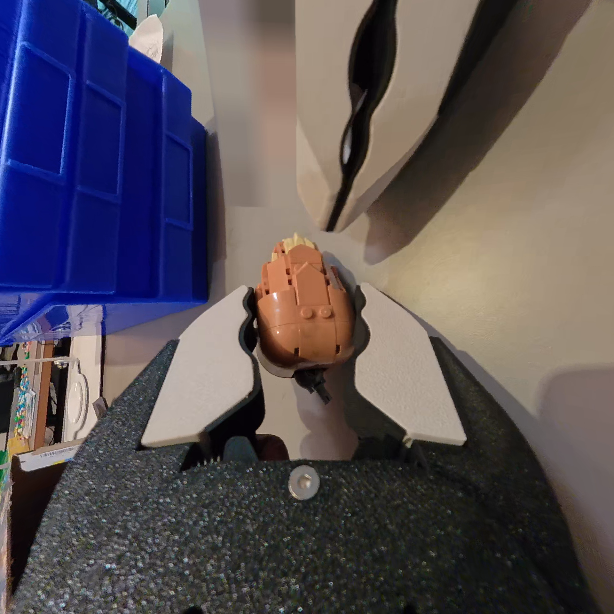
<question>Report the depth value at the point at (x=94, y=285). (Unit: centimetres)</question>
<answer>About 15.1 cm.</answer>
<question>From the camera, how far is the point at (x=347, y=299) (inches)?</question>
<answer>Somewhere near 4.7 in.</answer>
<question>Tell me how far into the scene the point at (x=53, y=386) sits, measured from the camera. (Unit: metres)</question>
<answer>The camera is 1.364 m from the point at (x=53, y=386).</answer>
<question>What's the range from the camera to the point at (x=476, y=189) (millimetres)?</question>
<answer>Approximately 117 mm.</answer>
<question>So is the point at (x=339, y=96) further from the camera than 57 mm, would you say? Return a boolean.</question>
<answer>True</answer>
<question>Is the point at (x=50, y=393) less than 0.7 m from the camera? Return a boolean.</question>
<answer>False</answer>
